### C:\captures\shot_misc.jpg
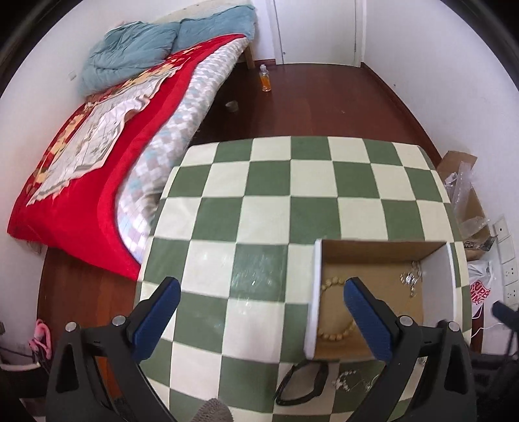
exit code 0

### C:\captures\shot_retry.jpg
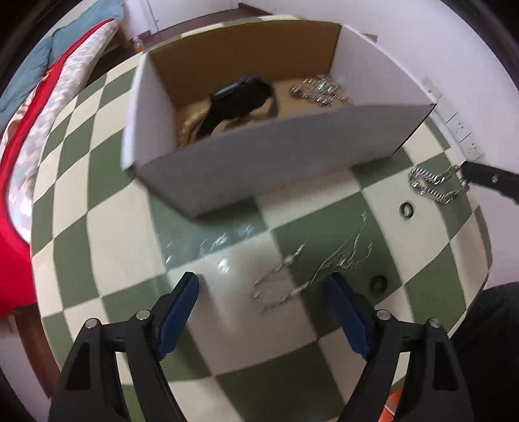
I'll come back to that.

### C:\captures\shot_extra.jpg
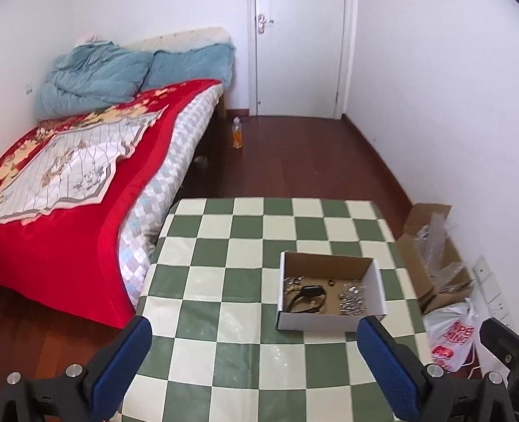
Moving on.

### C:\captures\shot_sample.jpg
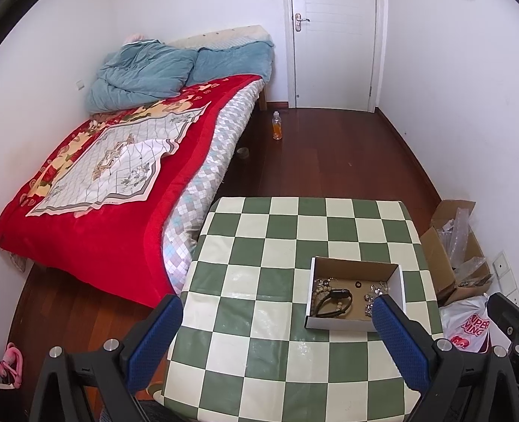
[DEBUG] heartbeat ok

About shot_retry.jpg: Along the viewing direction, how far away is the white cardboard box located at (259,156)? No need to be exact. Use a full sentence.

The camera's distance to the white cardboard box located at (259,156) comes out to 9 cm.

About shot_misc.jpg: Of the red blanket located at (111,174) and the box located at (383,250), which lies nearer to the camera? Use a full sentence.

From the camera's viewpoint, the closer of the red blanket located at (111,174) and the box located at (383,250) is the box.

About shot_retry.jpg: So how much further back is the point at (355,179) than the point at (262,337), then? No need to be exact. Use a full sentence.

The range offset of the point at (355,179) beyond the point at (262,337) is 3 cm.

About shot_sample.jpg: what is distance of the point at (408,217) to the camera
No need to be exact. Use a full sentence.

The range from the camera to the point at (408,217) is 55 cm.

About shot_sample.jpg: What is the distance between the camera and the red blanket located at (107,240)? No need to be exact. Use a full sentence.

Looking through the camera, the red blanket located at (107,240) is about 56 cm away.

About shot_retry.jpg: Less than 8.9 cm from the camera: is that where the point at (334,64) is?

no

